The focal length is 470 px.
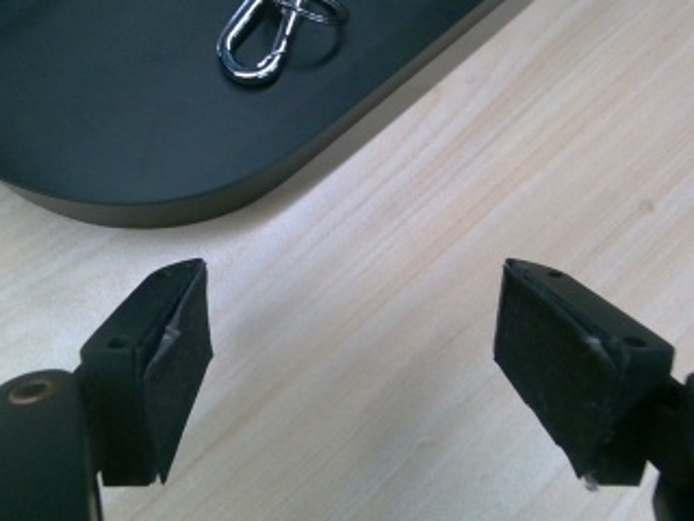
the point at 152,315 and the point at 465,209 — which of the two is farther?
the point at 465,209

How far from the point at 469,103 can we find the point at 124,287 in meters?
0.143

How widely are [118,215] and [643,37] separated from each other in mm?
221

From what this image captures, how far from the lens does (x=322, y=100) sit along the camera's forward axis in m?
0.172

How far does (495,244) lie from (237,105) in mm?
106

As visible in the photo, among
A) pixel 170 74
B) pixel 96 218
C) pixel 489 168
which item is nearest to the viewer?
pixel 96 218

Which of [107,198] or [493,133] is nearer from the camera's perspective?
[107,198]

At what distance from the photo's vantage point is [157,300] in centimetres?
7.9

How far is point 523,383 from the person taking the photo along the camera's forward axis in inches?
3.73

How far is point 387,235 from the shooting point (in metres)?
0.169

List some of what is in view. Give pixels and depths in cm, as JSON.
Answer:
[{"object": "clip", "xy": [259, 48], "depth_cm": 17.0}]

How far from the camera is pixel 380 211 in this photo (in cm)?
17.0

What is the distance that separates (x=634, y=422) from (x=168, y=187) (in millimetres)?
141

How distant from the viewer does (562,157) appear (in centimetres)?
18.9

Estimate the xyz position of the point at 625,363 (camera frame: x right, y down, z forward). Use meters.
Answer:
(0.039, 0.015, 0.070)

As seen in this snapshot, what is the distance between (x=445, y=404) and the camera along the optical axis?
0.536 feet

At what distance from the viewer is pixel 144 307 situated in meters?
0.077

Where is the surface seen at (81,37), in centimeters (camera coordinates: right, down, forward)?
(-9.4, -7.9, 15.7)
